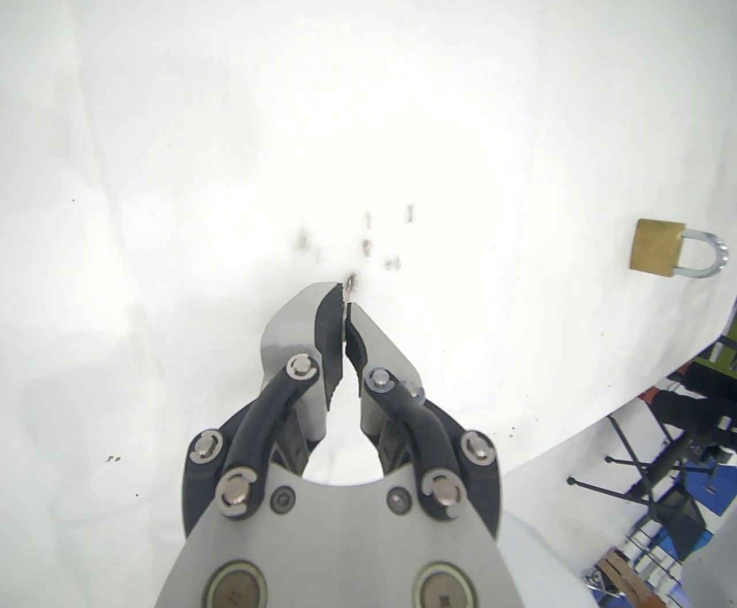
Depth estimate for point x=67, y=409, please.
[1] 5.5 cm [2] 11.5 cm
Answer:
2
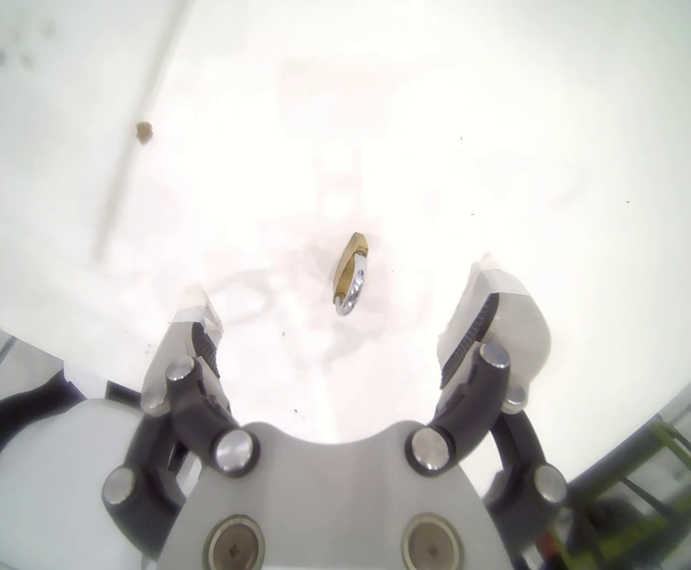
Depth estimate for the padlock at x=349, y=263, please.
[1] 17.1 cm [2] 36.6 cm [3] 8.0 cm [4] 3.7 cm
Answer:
1
